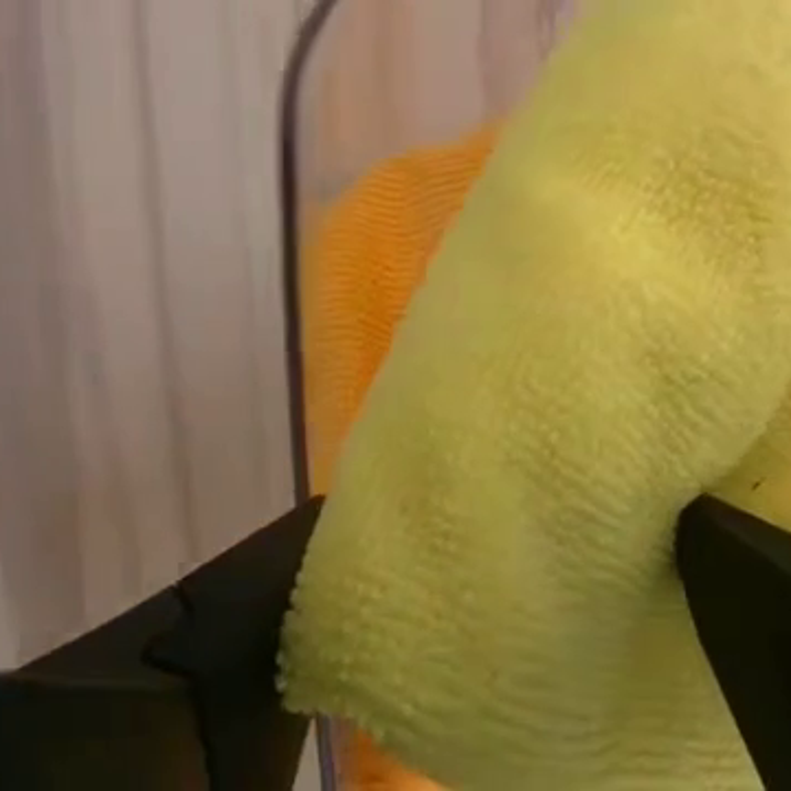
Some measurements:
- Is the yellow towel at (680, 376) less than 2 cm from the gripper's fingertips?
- no
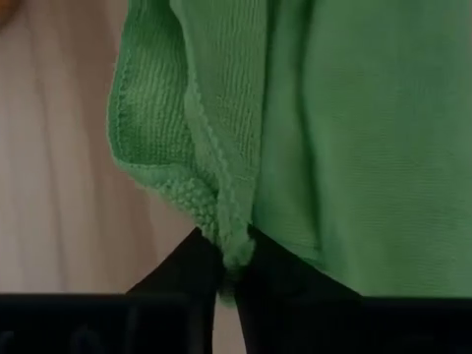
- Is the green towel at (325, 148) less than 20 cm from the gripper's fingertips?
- yes
